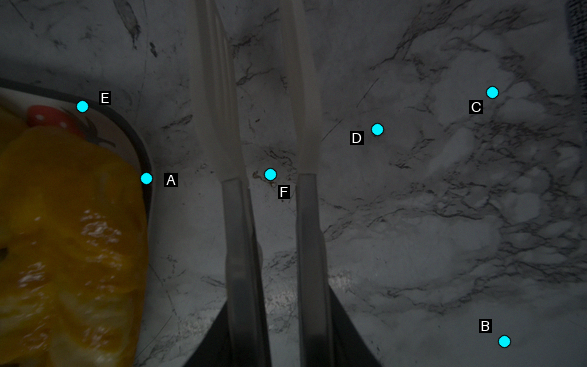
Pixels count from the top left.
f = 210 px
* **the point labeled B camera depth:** 168 millimetres
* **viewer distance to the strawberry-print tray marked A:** 131 millimetres
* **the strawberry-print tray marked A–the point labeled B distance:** 299 millimetres
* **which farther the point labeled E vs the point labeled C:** The point labeled C
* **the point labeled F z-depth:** 150 millimetres
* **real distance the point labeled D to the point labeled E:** 191 millimetres
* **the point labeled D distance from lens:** 147 millimetres
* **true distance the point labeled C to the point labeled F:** 167 millimetres
